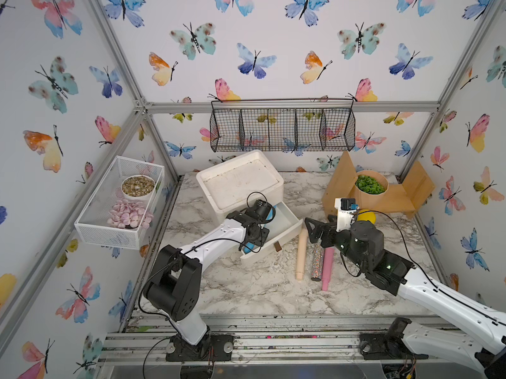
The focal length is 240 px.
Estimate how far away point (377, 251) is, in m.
0.541
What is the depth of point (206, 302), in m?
0.847
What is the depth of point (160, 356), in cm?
73.7
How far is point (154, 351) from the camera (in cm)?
75.0
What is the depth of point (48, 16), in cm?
59.5
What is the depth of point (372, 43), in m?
0.808
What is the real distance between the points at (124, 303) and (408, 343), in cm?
93.0
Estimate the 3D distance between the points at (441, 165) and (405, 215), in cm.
25.0
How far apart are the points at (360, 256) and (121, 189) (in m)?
0.695
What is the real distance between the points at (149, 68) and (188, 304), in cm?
82.9
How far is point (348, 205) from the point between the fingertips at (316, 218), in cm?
14.2
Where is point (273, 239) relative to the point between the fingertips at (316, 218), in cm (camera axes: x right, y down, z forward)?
-13.4, 8.4, 10.4
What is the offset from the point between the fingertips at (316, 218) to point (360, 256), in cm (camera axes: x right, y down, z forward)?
8.4, 8.2, -15.6
